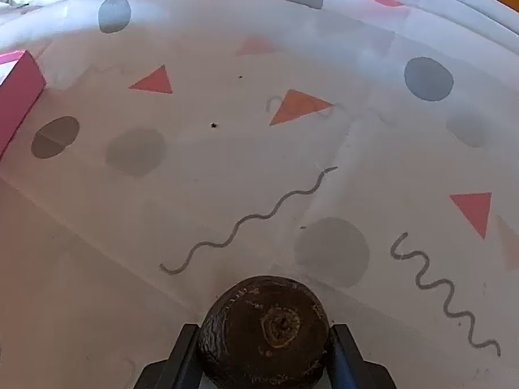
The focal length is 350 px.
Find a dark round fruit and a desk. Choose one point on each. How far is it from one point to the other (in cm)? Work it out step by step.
Dark round fruit: pixel (265, 338), depth ≈ 10.5 cm
Desk: pixel (387, 160), depth ≈ 16.2 cm
Offset in the image plane ≈ 9.1 cm
Depth offset = 16.2 - 10.5 = 5.7 cm
Straight-line distance = √(offset in the image plane² + depth offset²) = √(9.1² + 5.7²) = 10.7 cm
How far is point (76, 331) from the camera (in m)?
0.12
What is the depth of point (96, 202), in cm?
14.9
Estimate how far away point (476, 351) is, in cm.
12.2
